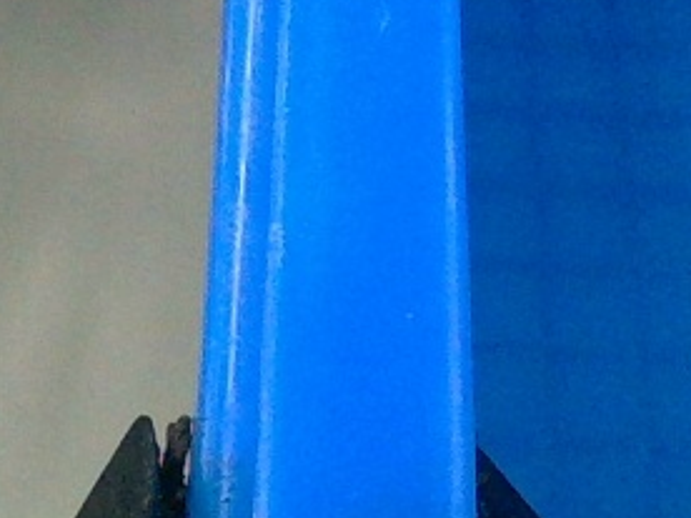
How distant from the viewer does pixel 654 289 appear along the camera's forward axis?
0.255m

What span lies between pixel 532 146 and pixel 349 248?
0.645 ft

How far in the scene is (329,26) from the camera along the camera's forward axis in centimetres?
8.4

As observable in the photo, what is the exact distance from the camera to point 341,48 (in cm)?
8.3

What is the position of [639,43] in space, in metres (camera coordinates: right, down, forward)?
(0.077, -0.057, 0.279)

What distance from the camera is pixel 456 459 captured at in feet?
0.258

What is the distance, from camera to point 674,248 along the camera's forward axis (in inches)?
10.22

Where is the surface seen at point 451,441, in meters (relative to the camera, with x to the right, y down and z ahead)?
(0.007, 0.013, 0.074)

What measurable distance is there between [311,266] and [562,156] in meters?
0.199

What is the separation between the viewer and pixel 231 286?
0.081 meters

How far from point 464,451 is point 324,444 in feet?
0.041

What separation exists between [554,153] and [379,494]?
0.206m

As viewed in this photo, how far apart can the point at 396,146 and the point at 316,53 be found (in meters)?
0.011

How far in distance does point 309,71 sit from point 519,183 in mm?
186

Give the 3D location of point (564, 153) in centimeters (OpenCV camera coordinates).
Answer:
(5.5, -2.7, 26.6)

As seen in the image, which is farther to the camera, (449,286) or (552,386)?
(552,386)

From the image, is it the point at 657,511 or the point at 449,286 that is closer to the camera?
the point at 449,286

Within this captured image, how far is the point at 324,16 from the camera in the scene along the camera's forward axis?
8.4 cm

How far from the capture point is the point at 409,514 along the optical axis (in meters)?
0.071

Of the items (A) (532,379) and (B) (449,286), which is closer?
(B) (449,286)

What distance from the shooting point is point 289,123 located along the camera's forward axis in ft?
0.266
